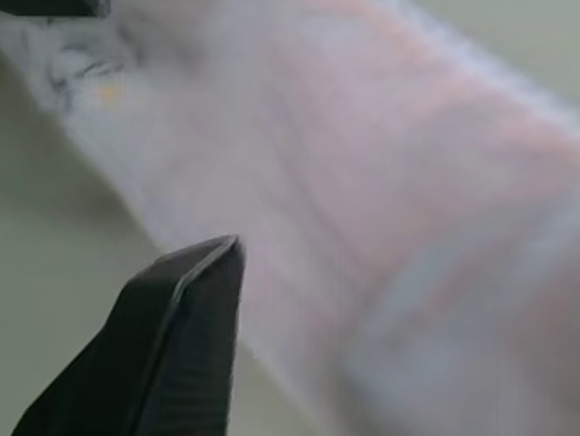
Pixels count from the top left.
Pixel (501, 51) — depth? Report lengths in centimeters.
23 centimeters, roughly.
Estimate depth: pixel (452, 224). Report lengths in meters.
Roughly 0.19 meters from the viewpoint.
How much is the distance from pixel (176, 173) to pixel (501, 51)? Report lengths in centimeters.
I'd say 12 centimeters.
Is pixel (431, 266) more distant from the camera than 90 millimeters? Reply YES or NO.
YES
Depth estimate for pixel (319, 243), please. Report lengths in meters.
Approximately 0.19 meters.
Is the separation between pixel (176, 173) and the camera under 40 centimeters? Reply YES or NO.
YES
